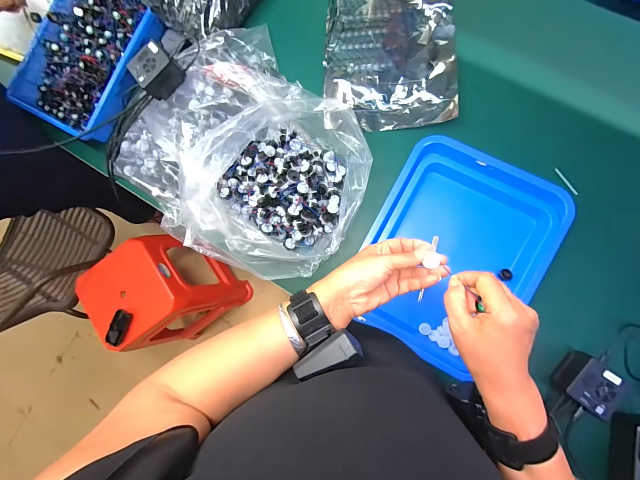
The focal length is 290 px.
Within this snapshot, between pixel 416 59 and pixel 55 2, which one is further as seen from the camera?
pixel 55 2

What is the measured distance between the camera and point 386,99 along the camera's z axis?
58.3 centimetres

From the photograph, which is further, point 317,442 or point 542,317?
point 542,317

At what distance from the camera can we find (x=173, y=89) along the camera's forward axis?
584mm

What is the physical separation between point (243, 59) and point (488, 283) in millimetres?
585

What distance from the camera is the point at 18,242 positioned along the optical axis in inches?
45.94

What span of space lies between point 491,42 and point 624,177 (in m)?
0.42

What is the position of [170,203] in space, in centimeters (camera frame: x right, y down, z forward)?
(-32.5, -8.0, 62.9)

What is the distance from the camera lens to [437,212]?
578 millimetres

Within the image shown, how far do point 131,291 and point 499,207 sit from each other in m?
1.08

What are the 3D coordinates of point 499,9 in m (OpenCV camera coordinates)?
(0.406, -0.522, 0.658)

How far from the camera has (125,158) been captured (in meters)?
0.62

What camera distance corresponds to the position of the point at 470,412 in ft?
1.07

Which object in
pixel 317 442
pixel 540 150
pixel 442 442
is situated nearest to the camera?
pixel 317 442

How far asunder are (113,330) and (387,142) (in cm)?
98.9

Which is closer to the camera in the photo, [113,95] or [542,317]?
[542,317]

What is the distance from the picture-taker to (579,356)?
501mm

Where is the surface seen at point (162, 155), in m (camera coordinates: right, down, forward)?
(-0.306, -0.165, 0.565)

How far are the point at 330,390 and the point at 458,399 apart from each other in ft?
0.58

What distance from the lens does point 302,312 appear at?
30.7 centimetres

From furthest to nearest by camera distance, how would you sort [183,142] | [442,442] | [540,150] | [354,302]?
[540,150]
[183,142]
[354,302]
[442,442]

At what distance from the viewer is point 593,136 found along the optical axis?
1.865ft
